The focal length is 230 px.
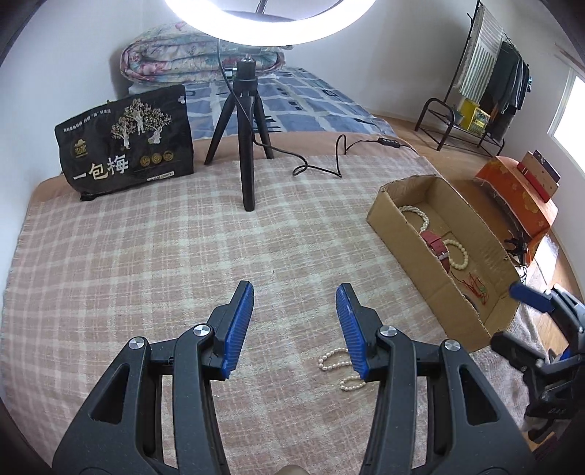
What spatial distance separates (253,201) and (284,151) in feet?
0.50

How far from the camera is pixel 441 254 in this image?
0.23 m

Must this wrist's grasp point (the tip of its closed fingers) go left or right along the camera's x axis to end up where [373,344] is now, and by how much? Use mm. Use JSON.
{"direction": "right", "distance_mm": 29}

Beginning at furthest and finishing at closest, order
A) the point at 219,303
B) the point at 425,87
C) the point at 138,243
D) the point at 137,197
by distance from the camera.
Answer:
the point at 425,87, the point at 137,197, the point at 138,243, the point at 219,303

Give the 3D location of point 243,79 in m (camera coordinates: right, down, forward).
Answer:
(-0.061, -0.187, 0.230)

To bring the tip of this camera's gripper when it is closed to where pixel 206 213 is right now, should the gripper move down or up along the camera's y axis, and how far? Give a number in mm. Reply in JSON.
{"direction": "up", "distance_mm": 57}

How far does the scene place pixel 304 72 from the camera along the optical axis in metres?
1.09

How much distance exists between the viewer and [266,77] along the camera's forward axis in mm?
865

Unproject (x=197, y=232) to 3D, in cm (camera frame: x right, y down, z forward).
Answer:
(-11.9, 0.2, 26.6)

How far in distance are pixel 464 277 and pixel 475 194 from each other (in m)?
1.36

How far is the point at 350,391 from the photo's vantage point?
0.17 meters

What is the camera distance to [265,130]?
1.082 feet

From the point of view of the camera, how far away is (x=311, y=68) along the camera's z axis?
4.132 ft

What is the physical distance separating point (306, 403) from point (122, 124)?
16.12 inches

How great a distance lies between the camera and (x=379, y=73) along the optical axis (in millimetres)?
1368

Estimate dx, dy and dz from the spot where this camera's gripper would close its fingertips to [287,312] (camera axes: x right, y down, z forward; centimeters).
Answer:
(-0.5, 4.9, 8.8)

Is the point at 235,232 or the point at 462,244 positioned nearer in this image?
the point at 235,232

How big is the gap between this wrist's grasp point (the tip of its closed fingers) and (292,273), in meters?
0.12

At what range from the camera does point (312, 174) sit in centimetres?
37.3

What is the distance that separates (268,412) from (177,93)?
38.9 centimetres

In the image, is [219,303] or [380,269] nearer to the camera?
[219,303]

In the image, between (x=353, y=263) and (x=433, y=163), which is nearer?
(x=353, y=263)

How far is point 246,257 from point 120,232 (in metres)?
0.18

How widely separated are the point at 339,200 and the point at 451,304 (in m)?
0.22

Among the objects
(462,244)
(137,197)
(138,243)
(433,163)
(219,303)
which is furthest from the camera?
(433,163)

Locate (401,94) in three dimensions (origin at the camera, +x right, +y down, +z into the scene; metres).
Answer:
(0.958, -1.200, 1.548)

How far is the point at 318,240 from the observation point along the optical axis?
28.5cm
